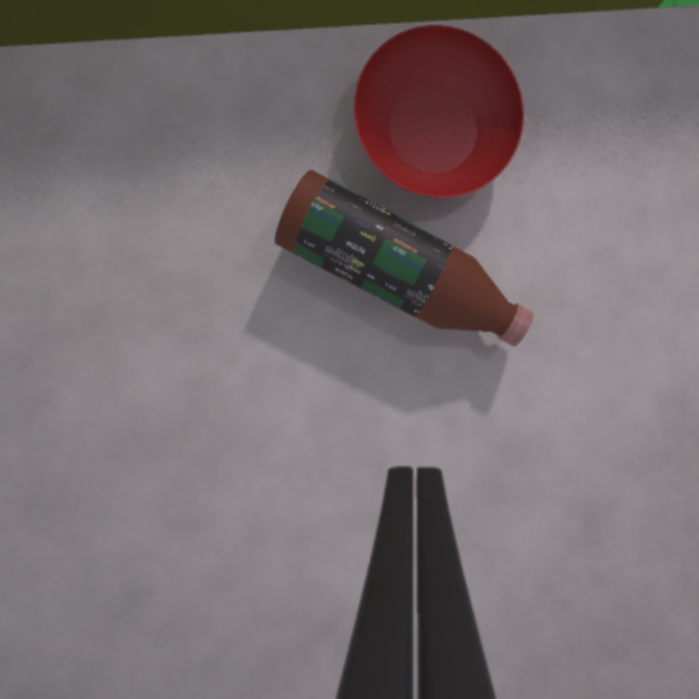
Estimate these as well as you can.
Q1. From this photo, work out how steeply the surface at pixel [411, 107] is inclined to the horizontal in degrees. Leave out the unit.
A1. 0

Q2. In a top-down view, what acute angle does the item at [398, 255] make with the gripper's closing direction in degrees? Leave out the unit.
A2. 27

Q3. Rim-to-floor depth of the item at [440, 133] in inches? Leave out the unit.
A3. 1.2

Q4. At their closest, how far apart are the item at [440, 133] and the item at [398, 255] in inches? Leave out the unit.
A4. 0.8

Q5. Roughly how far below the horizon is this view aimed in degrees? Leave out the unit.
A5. 90

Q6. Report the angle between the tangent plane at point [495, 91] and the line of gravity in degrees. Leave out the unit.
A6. 43

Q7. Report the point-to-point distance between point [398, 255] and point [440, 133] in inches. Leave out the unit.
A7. 4.9

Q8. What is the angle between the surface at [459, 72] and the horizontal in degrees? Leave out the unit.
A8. 40

